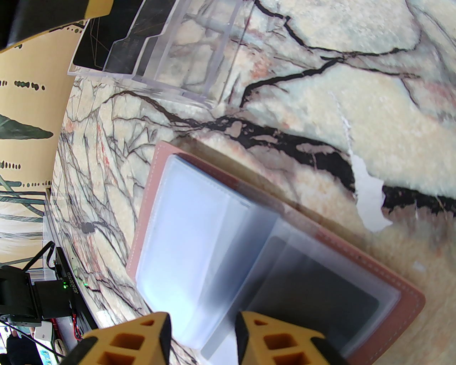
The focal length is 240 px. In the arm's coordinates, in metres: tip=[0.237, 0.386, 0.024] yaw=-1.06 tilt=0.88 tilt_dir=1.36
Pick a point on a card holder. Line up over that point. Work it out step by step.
Card holder: at (185, 232)
Where the gripper would land: (229, 294)
Offset right in the image ≈ -0.027 m
Offset up in the image ≈ 0.026 m
Image right, in the arm's axes = (cos(yaw), sin(yaw)) = (cos(-1.06), sin(-1.06)) = (0.489, -0.872)
Image up, in the arm's axes = (-sin(yaw), cos(yaw)) = (0.872, 0.489)
Move = offset right · image right + offset up · image up = -0.027 · (0.489, -0.872) + 0.026 · (0.872, 0.489) = (0.009, 0.036) m
Goal = tip + move = (0.237, 0.386) + (0.009, 0.036) = (0.246, 0.422) m
Distance to move = √(0.009² + 0.036²) = 0.037 m
Lined up before moving (within 0.02 m)? 0.037 ≥ 0.02, so no
